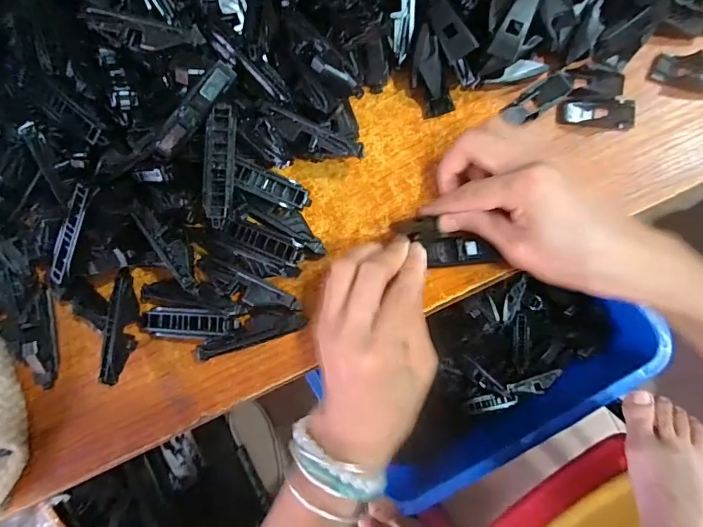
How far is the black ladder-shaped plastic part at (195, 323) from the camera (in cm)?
31.2
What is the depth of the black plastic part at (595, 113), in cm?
27.9
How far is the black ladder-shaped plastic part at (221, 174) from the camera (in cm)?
29.2
